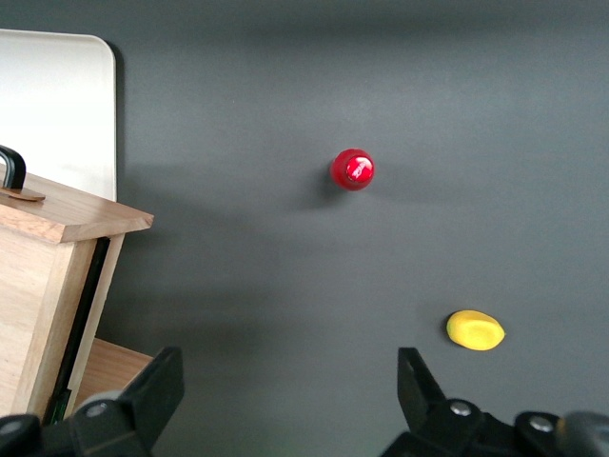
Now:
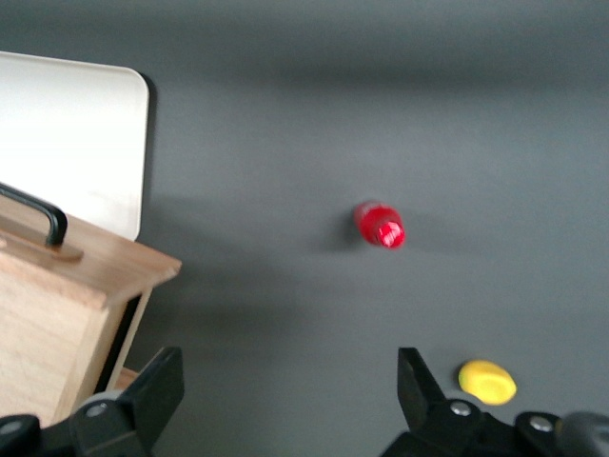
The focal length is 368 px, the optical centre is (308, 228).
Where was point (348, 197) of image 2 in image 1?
[323, 152]
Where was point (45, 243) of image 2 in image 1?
[2, 185]
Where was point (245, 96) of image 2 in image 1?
[213, 57]
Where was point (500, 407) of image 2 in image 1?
[489, 353]
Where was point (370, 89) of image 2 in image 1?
[337, 41]
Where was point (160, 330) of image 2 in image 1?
[144, 302]
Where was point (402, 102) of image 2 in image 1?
[369, 52]
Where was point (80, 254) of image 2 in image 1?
[41, 197]
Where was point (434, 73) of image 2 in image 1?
[400, 21]
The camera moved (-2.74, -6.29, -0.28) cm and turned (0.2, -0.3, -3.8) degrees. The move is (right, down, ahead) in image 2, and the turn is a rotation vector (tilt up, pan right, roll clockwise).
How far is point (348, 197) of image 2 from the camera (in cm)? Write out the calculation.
Same point in image 1: (323, 152)
Lens distortion: small
With the camera's turn undone = (323, 152) rotated by (-0.2, 0.3, 3.8) degrees = (330, 155)
Disparity in y = 155 − 197 = -42 px
Pixels from centre = 155 − 228 = -73 px
Depth = (focal length × move down − pixels from centre × move ahead) / disparity = (368 × (-6.29) − (-73) × (-0.28)) / (-42) = (-2314.72 − 20.44) / (-42) = -2335.16 / (-42) = 55.6 cm
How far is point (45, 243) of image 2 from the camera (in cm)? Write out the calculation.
Same point in image 1: (2, 185)
Lens distortion: small
With the camera's turn undone = (2, 185) rotated by (-0.2, 0.3, 3.8) degrees = (9, 166)
Disparity in y = 166 − 243 = -77 px
Pixels from centre = 166 − 228 = -62 px
Depth = (focal length × move down − pixels from centre × move ahead) / disparity = (368 × (-6.29) − (-62) × (-0.28)) / (-77) = (-2314.72 − 17.36) / (-77) = -2332.08 / (-77) = 30.3 cm
